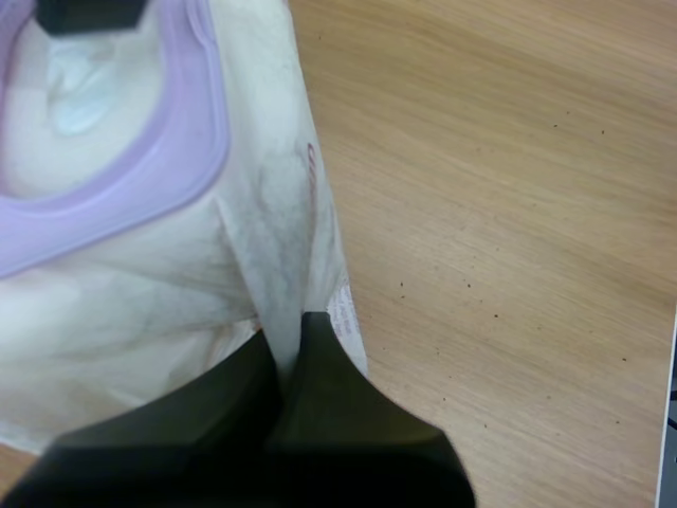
Depth of pixel 617,44 from the viewer? Tell me briefly.
From where the picture was taken, pixel 617,44 is about 9.3 inches away.
What distance separates pixel 504,78 from the camera? Tell me briefly.
Pixel 504,78 has a depth from the camera of 8.6 inches.
depth of pixel 441,272
Tell me briefly.
Relative to the camera, pixel 441,272 sits at a depth of 6.7 inches.
